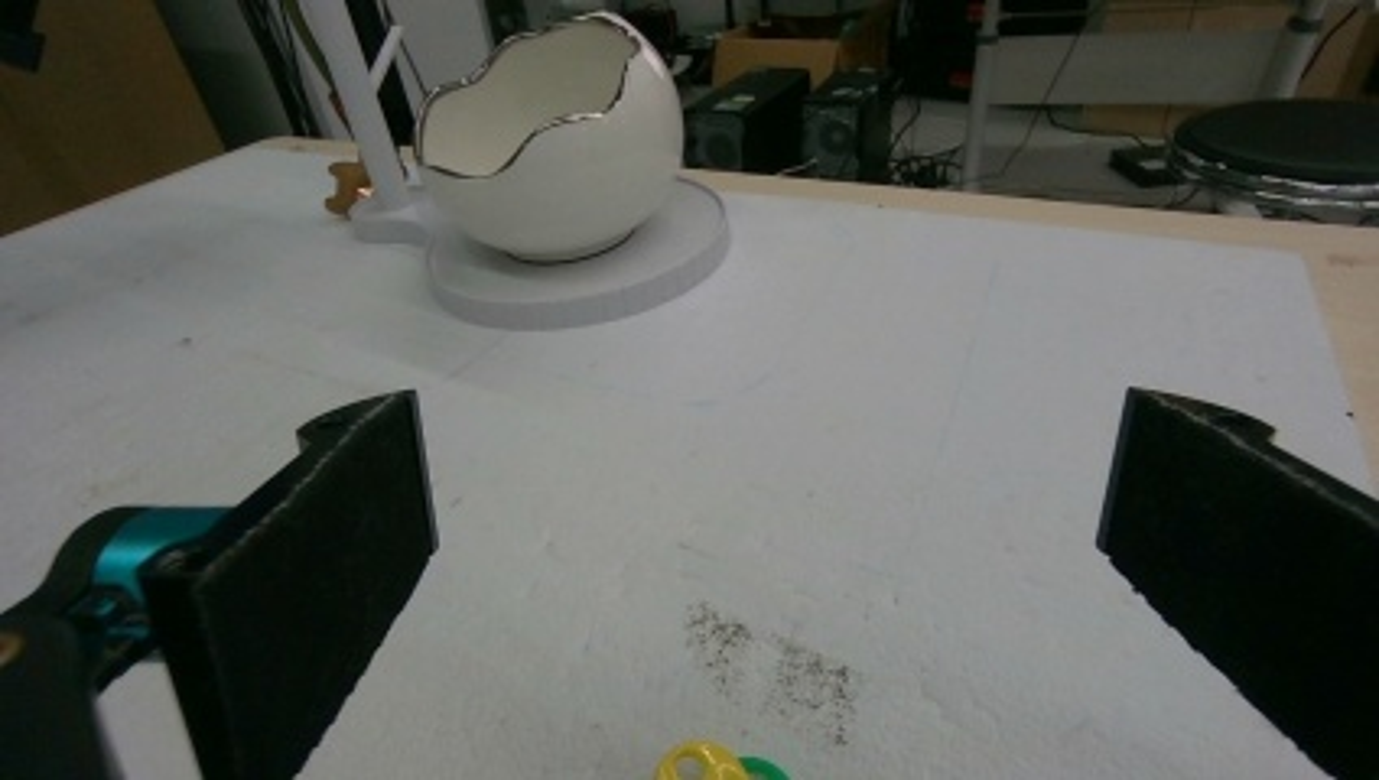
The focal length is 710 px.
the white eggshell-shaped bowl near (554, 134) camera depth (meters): 0.30
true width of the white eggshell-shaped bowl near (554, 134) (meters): 0.12
